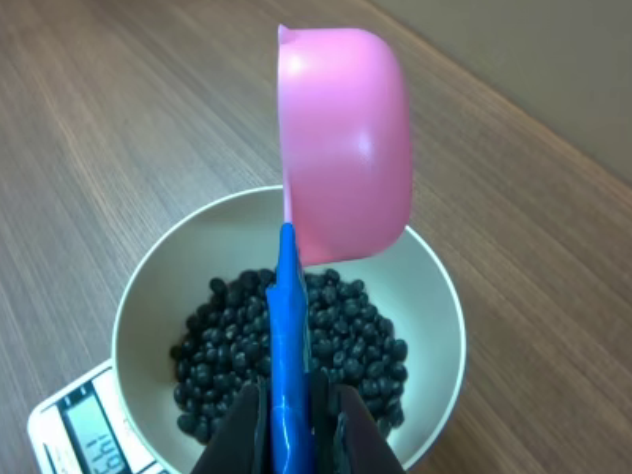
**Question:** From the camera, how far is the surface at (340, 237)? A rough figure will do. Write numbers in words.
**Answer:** Thirteen centimetres

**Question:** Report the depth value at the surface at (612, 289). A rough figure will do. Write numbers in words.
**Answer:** Thirty-seven centimetres

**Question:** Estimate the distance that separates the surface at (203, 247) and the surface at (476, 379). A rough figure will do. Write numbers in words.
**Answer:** Nineteen centimetres

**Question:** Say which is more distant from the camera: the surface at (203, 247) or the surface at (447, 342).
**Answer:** The surface at (203, 247)

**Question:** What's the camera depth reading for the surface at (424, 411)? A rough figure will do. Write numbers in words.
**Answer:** Twenty-five centimetres

